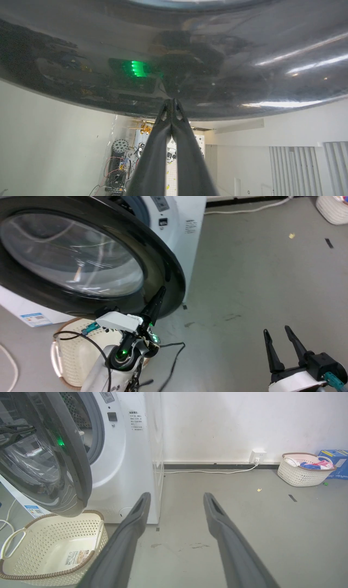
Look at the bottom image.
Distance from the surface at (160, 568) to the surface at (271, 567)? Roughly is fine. about 0.43 m
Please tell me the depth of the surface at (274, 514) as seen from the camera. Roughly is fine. about 0.70 m
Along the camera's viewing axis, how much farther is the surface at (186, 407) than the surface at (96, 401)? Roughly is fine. about 0.45 m
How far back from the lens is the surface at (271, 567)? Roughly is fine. about 0.50 m
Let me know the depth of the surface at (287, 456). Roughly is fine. about 0.92 m
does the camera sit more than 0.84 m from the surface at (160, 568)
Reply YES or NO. NO
